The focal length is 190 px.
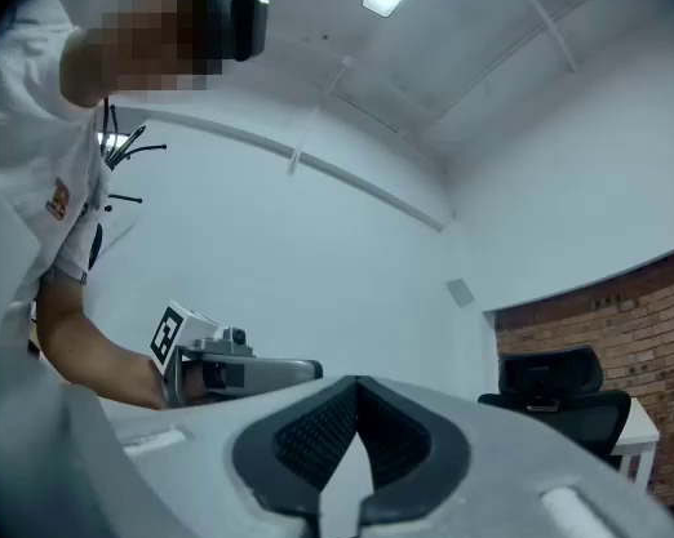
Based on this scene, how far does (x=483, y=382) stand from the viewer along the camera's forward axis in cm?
104.4

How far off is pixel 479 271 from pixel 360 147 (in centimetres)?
139.9

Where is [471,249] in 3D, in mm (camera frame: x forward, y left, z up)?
(1455, -1163, 178)

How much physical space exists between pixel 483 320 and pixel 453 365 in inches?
16.50

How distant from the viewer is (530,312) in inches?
39.11

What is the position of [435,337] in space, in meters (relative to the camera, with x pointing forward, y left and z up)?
(1.203, -0.681, -0.478)

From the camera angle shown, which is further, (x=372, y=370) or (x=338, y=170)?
(x=338, y=170)

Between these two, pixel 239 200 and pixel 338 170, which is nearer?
pixel 239 200

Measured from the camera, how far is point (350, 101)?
1622 mm

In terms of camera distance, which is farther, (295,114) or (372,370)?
(295,114)

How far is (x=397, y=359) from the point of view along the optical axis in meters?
1.031

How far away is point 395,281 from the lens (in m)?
1.206

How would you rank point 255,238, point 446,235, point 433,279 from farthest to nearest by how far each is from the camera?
point 446,235
point 433,279
point 255,238

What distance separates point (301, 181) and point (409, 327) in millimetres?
1137

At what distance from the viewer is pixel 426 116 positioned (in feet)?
5.308

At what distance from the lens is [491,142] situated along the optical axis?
1.424m

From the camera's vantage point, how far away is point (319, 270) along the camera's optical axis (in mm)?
1020

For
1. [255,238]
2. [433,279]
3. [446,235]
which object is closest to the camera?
[255,238]

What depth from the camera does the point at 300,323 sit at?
0.893m

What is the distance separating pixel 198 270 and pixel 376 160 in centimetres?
144.8

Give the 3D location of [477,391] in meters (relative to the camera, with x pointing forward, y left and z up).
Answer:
(1.052, -0.998, -0.895)

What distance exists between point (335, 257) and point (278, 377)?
961 mm

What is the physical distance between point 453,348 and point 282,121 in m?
2.078
